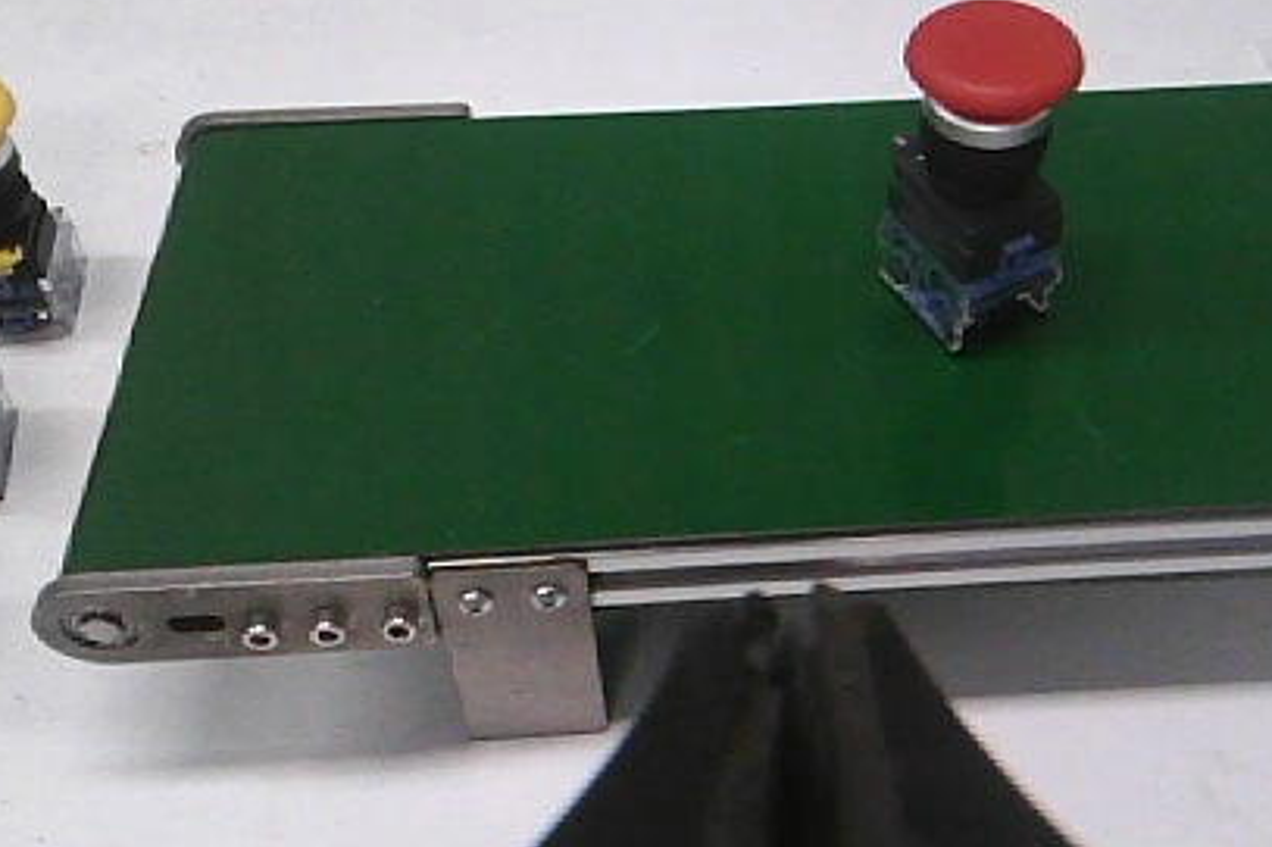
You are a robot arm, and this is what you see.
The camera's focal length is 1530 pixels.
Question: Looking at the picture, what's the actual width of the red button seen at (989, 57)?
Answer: 3.6 cm

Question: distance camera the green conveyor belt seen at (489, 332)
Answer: 36.9 cm

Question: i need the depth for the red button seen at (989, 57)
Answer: 31.7 cm

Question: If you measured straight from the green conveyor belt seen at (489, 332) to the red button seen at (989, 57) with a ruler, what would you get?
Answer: 13.7 cm

